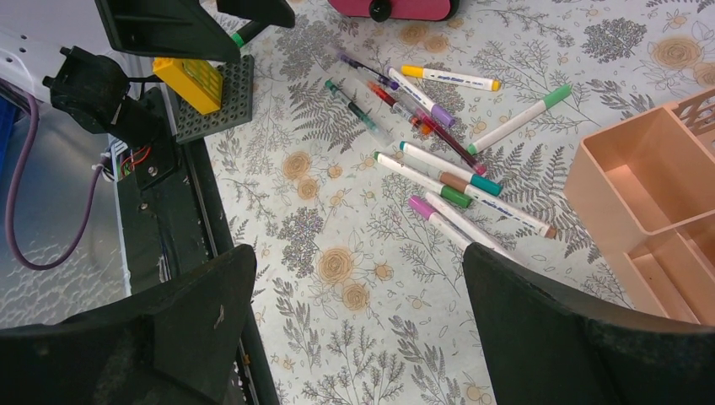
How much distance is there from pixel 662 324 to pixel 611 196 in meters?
0.231

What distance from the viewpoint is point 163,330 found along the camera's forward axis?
81 millimetres

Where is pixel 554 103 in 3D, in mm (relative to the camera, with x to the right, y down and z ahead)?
(205, -110, 384)

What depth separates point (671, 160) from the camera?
0.913ft

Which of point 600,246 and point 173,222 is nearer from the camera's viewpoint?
point 600,246

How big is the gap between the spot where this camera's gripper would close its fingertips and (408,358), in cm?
22.9

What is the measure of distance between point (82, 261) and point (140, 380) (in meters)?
0.584

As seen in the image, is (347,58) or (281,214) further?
(347,58)

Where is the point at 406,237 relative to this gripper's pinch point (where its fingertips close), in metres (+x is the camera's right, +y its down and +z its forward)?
(0.049, 0.014, 0.234)

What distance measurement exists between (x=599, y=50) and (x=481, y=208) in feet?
0.730

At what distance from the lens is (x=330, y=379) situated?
0.353 metres

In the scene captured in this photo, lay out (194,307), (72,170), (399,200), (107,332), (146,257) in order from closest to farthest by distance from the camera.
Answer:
(107,332) < (194,307) < (399,200) < (146,257) < (72,170)

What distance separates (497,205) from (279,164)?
275 millimetres

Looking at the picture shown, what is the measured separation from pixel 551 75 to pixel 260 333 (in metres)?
0.428

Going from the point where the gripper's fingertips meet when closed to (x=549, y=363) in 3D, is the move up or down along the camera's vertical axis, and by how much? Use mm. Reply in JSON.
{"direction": "down", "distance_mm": 17}

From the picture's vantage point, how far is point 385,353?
34.6 cm

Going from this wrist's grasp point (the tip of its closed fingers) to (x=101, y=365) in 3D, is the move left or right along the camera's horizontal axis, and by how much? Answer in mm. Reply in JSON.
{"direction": "left", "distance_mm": 44}

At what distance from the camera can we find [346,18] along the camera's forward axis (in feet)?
1.790

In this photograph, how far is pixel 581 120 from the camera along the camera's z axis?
0.371 m

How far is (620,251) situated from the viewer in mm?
283

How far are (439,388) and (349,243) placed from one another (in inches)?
6.57

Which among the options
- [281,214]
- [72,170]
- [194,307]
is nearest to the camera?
[194,307]

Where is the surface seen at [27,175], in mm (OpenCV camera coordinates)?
(-616, -58, 666)

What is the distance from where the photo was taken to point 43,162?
0.664 meters

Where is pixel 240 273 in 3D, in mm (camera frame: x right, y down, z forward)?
(-43, 24, 131)

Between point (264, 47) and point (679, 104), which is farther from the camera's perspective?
point (264, 47)

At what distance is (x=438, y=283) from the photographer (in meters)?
0.355
